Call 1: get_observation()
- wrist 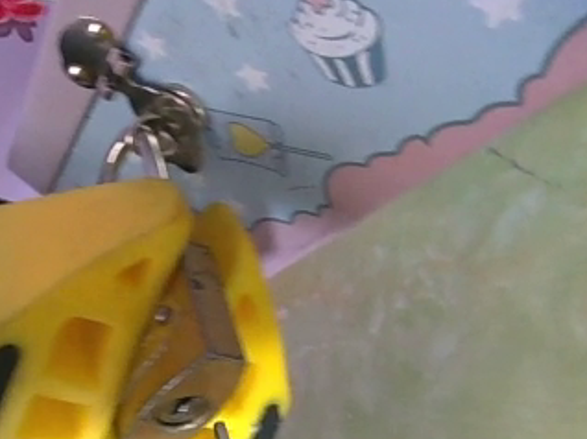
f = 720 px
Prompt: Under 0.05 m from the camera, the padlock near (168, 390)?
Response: no

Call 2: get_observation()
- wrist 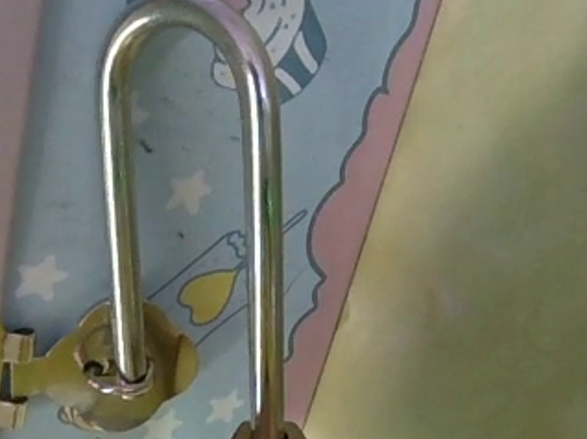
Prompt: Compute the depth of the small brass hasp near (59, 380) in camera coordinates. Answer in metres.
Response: Its depth is about 0.101 m.

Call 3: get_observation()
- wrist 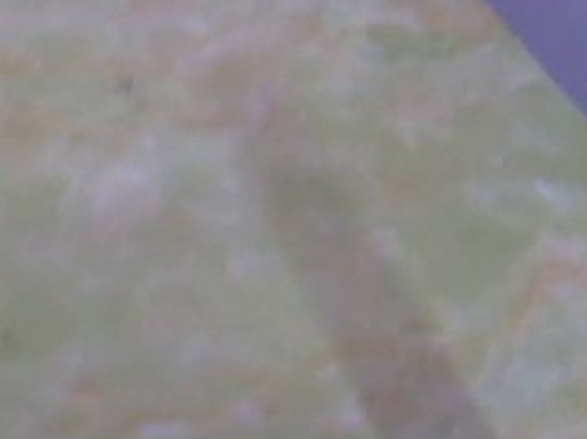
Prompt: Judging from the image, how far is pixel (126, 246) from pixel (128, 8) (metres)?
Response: approx 0.134 m

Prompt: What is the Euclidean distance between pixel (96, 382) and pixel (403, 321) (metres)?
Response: About 0.095 m, straight-line.

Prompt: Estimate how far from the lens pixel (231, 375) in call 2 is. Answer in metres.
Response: Looks like 0.121 m.

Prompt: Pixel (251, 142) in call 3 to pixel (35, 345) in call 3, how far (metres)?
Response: 0.112 m or so.

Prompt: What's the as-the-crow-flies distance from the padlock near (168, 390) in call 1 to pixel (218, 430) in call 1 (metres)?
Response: Estimated: 0.022 m.

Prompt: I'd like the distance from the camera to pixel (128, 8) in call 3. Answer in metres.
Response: 0.313 m from the camera.

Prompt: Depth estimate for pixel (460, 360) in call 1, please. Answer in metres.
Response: 0.218 m.

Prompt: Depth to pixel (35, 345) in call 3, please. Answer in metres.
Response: 0.196 m from the camera.

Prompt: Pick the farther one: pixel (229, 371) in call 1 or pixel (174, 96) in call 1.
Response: Pixel (174, 96) in call 1, I'd say.

